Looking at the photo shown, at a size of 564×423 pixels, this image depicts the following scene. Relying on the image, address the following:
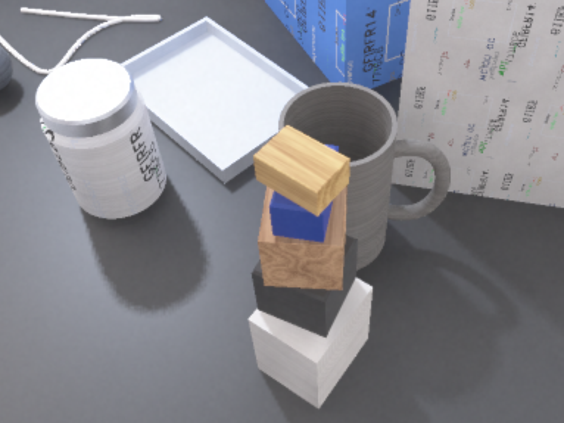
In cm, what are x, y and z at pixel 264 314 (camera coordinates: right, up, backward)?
(-0.9, -5.5, -35.5)

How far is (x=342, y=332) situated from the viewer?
1.150 feet

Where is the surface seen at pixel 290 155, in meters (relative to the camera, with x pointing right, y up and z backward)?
(0.004, 0.023, -0.267)

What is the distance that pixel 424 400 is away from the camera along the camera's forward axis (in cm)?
38.4

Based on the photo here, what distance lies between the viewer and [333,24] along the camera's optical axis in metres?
0.499

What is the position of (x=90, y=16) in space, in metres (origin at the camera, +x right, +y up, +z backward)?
(-0.176, 0.179, -0.619)

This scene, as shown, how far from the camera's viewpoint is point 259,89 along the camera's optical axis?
0.548 metres

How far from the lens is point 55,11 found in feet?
2.074

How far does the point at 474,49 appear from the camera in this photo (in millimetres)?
371

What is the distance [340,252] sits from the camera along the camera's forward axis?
289 millimetres

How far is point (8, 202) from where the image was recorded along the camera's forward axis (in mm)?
494

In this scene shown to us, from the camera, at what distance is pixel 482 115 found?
16.12 inches
